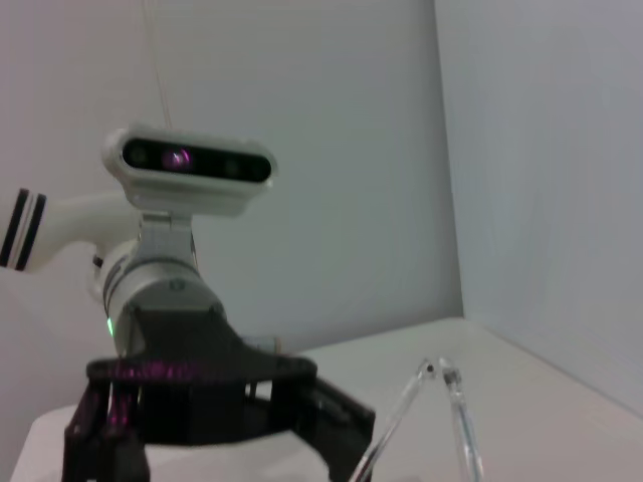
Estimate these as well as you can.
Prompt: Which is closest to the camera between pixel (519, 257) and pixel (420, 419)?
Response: pixel (420, 419)

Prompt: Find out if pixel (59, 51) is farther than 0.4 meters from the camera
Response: yes

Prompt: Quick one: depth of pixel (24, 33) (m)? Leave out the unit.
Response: 0.68

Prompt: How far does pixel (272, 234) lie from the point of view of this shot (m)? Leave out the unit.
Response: 0.81

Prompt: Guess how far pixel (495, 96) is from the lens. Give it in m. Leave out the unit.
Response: 0.74

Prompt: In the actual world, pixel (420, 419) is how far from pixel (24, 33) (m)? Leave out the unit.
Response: 0.60

